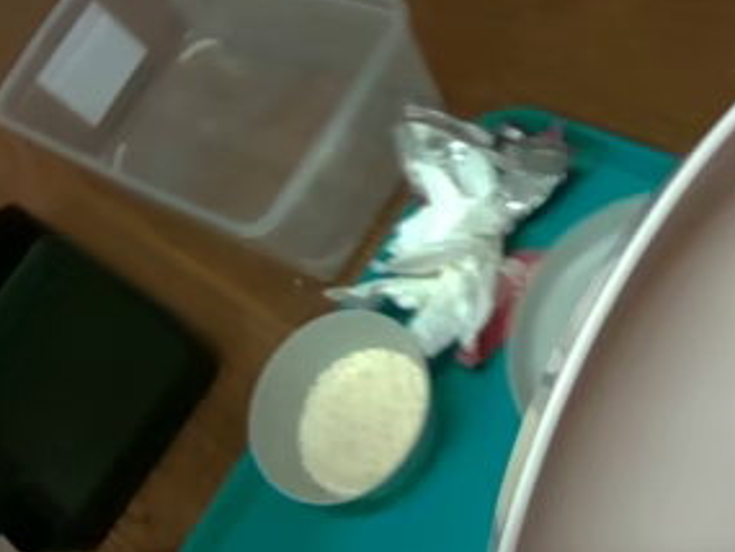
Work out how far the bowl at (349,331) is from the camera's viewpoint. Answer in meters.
0.527 meters or so.

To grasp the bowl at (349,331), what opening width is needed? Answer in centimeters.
Around 11.1 centimeters across.

